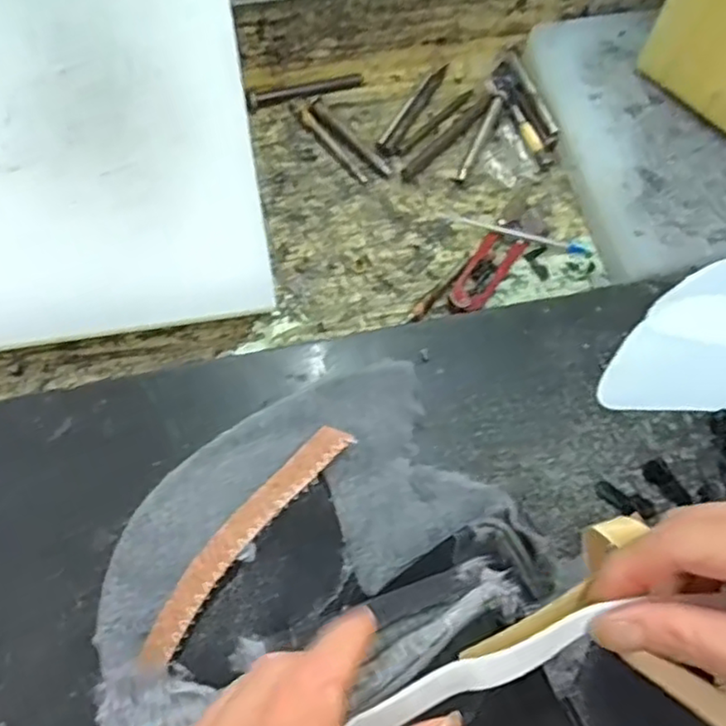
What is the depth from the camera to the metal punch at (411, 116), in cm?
45.7
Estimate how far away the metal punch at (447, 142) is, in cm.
44.7
